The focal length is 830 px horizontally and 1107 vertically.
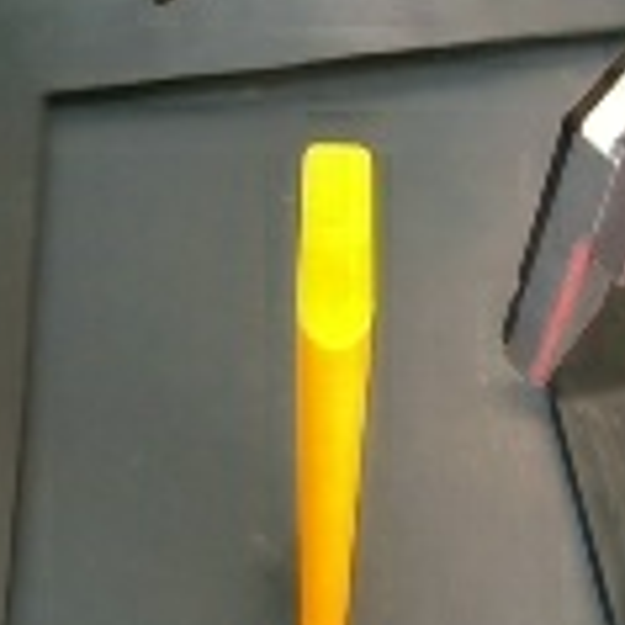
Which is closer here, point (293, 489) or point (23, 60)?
point (293, 489)

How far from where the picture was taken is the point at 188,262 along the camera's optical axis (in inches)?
14.03

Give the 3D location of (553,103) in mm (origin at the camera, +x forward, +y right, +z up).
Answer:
(399, 116, 76)

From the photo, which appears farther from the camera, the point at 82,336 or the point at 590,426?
the point at 82,336

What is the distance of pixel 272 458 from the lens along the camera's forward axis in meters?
0.318

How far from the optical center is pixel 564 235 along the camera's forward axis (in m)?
0.120

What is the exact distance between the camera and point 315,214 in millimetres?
173

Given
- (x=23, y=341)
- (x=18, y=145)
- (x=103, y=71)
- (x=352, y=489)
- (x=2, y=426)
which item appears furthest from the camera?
(x=103, y=71)

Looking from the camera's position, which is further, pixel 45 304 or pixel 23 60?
pixel 23 60

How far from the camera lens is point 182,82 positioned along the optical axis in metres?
0.400

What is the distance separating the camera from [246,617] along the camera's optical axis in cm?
29.1

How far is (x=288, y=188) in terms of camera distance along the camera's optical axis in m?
0.374

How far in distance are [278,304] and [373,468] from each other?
0.068 m

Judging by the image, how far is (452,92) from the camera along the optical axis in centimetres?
40.2

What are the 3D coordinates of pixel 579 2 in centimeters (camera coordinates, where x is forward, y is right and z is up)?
(40.3, 13.0, 11.3)

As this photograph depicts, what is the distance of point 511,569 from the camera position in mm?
300

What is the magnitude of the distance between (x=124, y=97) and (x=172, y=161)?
1.57 inches

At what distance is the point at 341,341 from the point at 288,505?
0.515 ft

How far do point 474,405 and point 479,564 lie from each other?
49 mm

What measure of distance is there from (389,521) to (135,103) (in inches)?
7.72

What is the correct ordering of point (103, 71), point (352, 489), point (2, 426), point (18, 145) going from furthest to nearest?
point (103, 71) > point (18, 145) > point (2, 426) > point (352, 489)

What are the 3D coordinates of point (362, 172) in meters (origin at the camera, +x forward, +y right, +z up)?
(0.179, 0.011, 0.023)

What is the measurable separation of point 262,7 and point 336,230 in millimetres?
239
